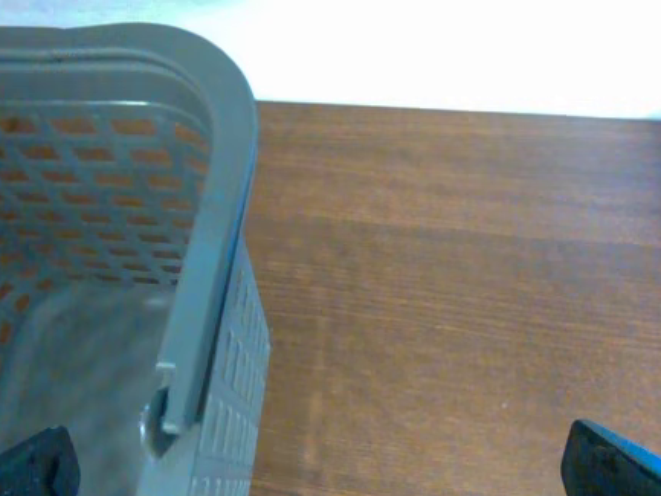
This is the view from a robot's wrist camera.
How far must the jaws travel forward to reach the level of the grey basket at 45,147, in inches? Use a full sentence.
In the gripper's forward direction, the gap from the tips to the grey basket at 45,147 measures 10.2 in.

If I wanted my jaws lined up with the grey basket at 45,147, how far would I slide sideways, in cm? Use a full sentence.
The left-right offset of the grey basket at 45,147 with respect to the end effector is 18.5 cm left.

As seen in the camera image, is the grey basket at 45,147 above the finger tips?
Yes.

